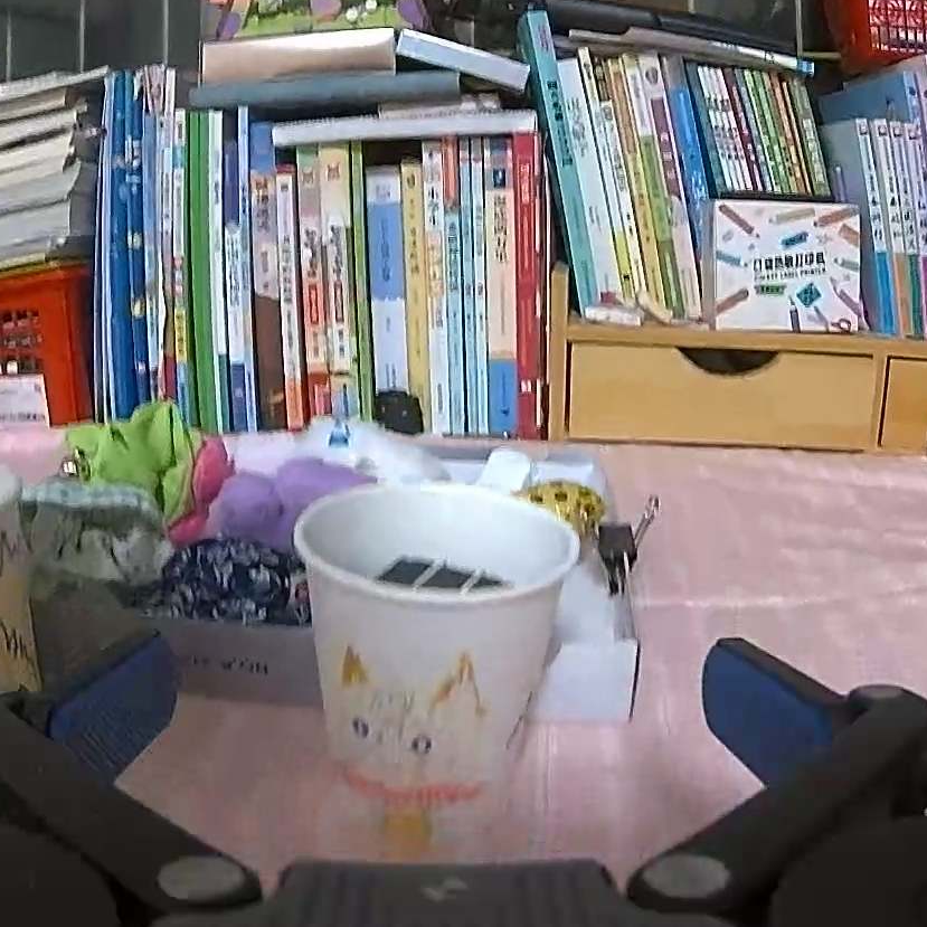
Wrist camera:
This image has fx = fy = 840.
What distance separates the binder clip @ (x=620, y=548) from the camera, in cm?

34.6 cm, roughly.

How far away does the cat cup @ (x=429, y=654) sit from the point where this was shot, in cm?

I'd say 19.9 cm.

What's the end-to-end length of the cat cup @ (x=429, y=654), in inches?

I'd put the cat cup @ (x=429, y=654) at 3.7 in.

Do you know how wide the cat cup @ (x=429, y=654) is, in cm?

I'd say 6.4 cm.

